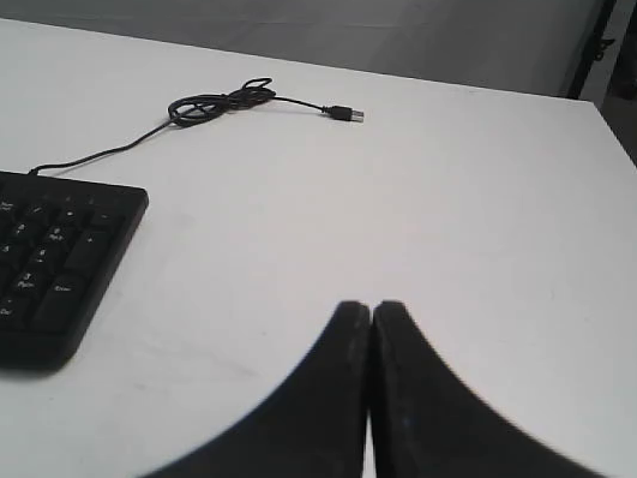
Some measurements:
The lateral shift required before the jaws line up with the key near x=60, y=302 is 15 centimeters left.
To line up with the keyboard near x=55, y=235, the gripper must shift left.
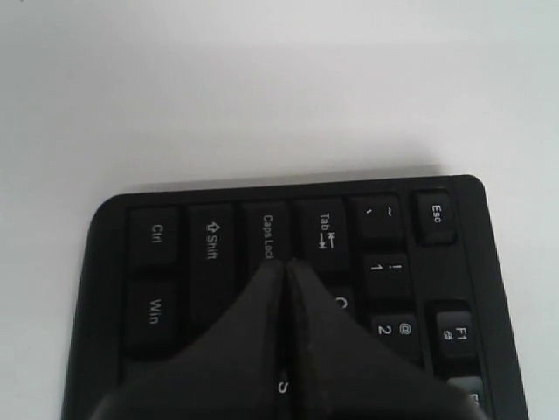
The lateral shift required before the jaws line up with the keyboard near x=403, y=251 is 4 centimeters right.
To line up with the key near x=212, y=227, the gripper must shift left.
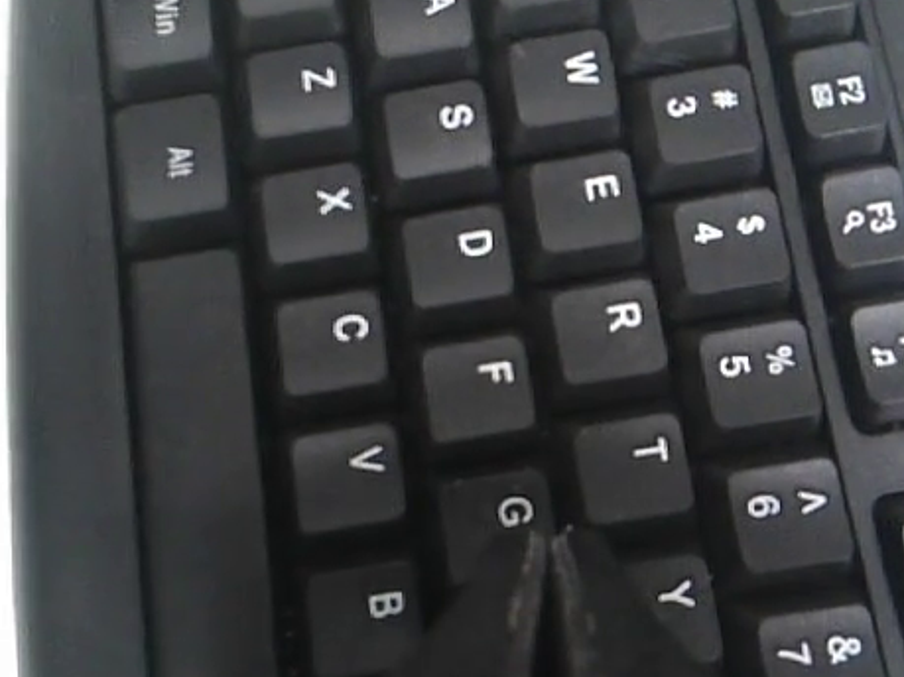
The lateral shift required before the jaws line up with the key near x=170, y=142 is 5 centimeters left.
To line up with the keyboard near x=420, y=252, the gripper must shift left.
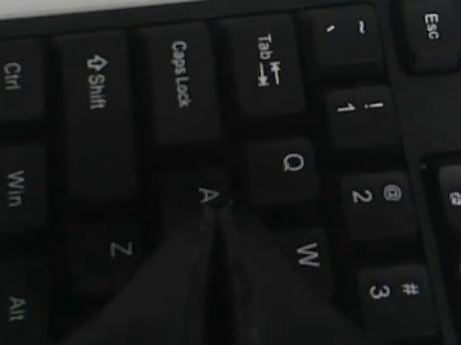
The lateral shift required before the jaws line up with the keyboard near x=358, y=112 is 3 centimeters right.
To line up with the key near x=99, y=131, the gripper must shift left.
